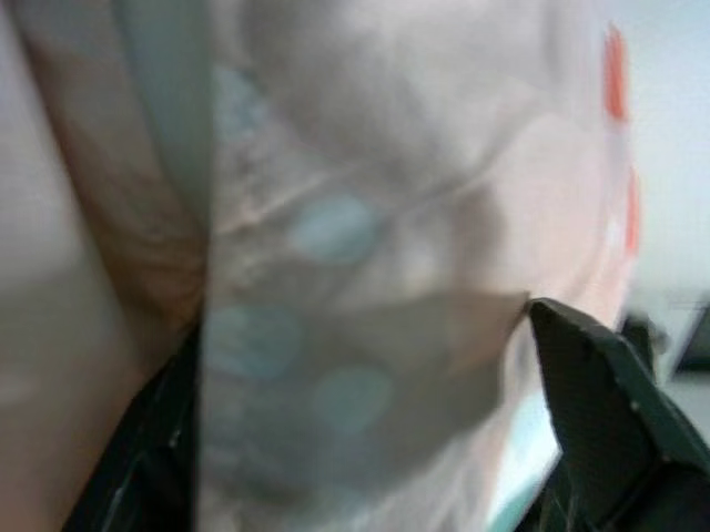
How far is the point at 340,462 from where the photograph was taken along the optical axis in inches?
3.04

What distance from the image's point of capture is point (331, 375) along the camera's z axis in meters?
0.077

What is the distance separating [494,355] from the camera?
0.100 m

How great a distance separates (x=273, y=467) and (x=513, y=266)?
0.211 feet

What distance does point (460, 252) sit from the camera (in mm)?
90

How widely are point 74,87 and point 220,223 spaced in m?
0.030

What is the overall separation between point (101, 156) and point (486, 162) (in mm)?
70

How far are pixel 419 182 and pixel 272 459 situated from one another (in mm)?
54

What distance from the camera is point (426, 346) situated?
89 millimetres

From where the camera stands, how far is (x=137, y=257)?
7.7cm

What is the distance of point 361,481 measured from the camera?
0.260ft

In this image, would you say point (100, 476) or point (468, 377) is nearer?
point (100, 476)

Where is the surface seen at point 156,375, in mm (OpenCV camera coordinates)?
(-33, 18, 73)

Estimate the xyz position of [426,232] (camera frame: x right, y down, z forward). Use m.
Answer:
(0.013, -0.006, 0.085)

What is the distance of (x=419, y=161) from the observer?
0.265 feet

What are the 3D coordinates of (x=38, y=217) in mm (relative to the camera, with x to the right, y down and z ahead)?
(-49, -7, 69)

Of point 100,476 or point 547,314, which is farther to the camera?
point 547,314

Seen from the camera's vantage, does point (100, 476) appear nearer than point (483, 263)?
Yes

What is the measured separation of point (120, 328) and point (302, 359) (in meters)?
0.032

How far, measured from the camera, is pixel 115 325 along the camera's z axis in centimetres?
7.7
